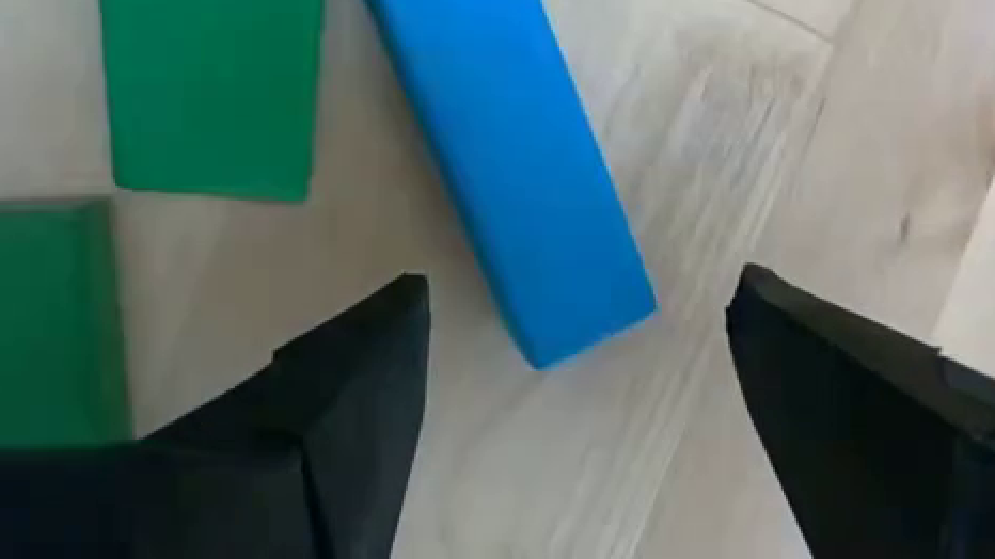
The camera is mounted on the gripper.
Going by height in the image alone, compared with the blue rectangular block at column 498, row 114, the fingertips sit lower.
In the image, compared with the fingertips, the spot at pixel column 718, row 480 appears lower.
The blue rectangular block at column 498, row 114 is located 3.1 centimeters from the end effector's fingertips.
